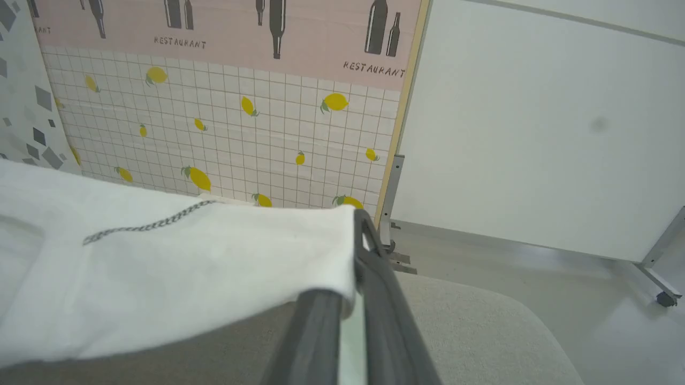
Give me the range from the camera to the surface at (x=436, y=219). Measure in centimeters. About 110.5 cm.
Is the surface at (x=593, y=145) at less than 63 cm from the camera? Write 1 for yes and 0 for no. 0
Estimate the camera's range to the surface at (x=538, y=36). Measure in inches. About 30.5 in.
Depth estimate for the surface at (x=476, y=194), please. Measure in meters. About 1.029 m.
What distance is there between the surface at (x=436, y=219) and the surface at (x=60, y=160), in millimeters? About 1601 mm.
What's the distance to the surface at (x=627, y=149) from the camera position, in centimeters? About 86.6 cm.
